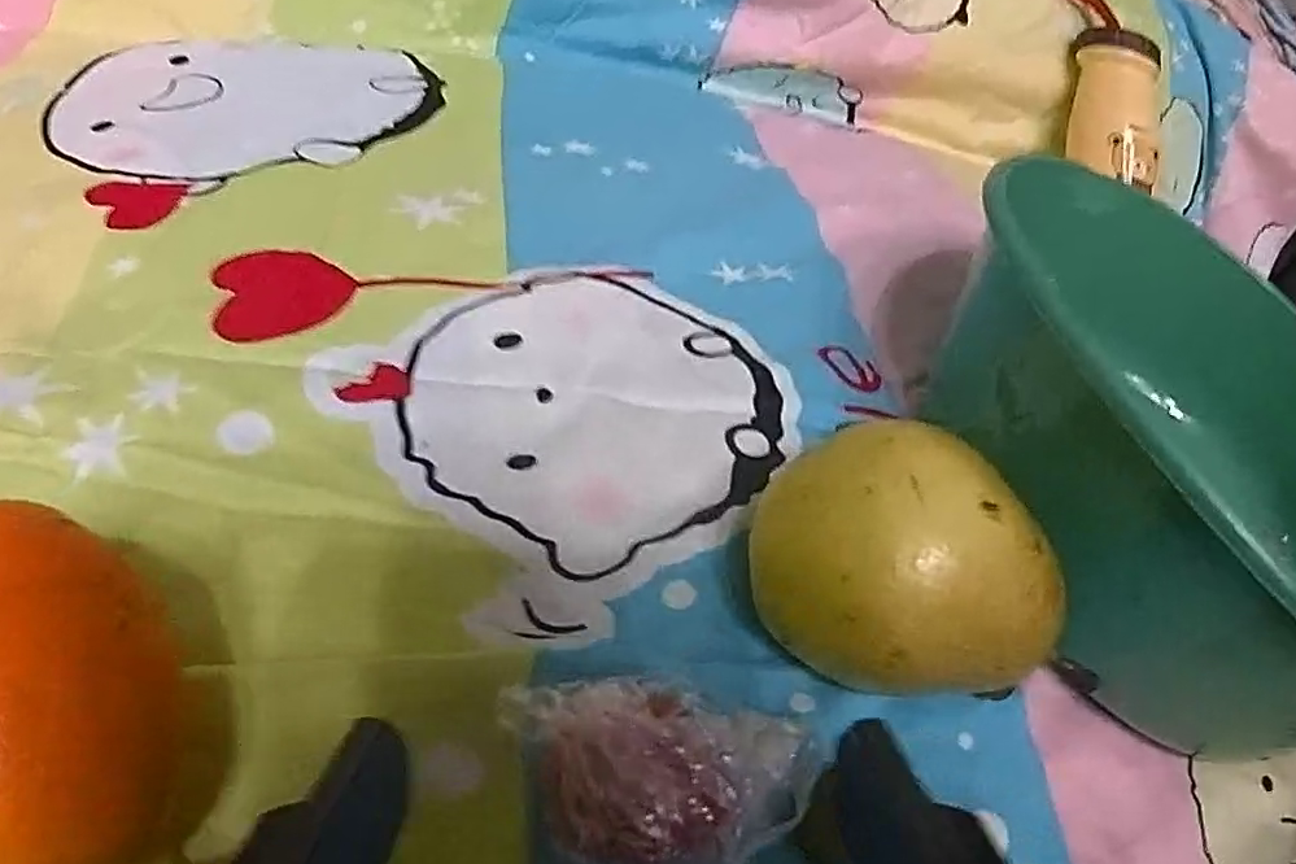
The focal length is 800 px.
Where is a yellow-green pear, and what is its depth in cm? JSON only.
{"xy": [904, 558], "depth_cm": 13.3}
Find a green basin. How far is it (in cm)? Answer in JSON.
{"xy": [1190, 644], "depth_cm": 14.2}
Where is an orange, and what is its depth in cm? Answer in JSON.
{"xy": [3, 708], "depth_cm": 7.4}
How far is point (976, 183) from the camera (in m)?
0.402
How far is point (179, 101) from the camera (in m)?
0.239
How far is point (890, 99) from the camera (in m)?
0.426
